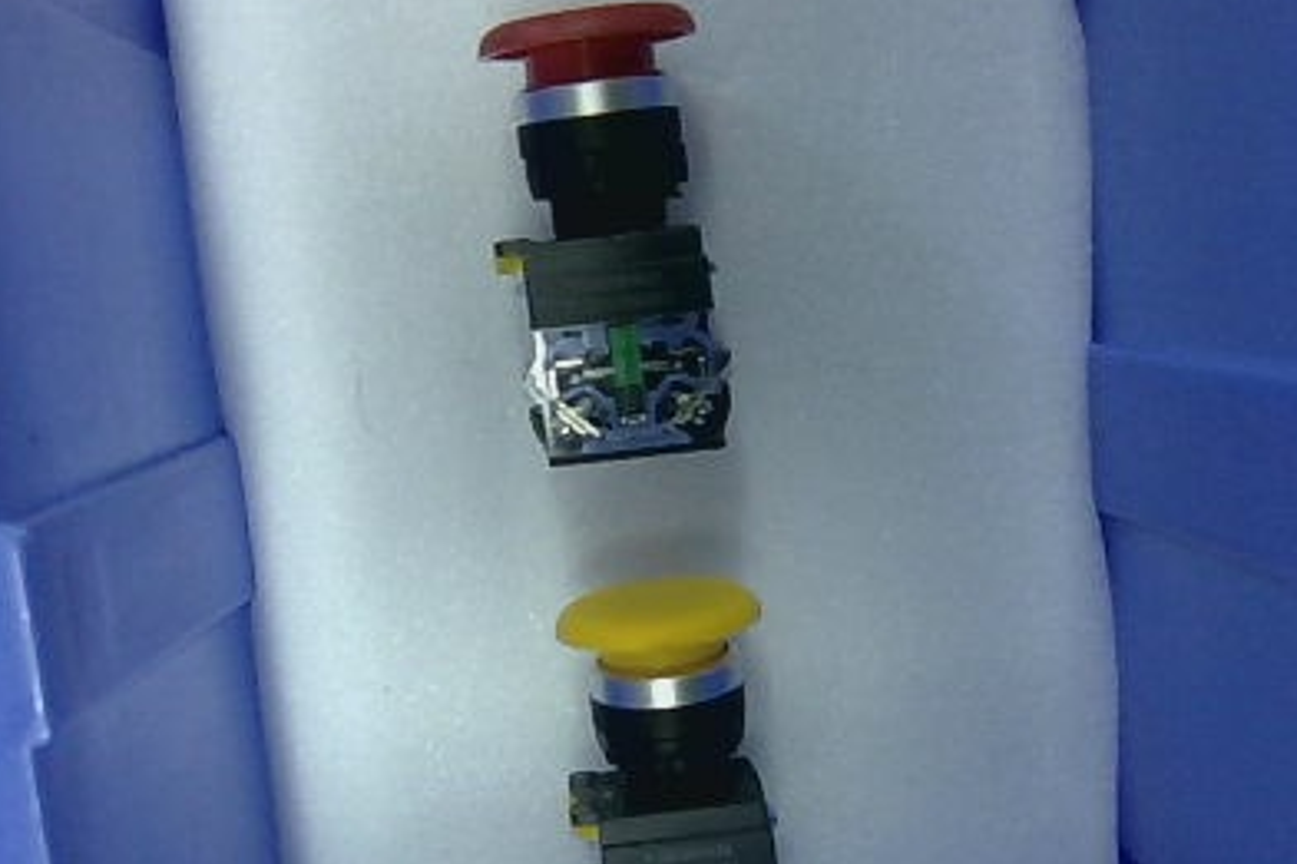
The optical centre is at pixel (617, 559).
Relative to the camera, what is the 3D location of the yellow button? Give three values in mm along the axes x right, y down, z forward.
[6, 12, 275]
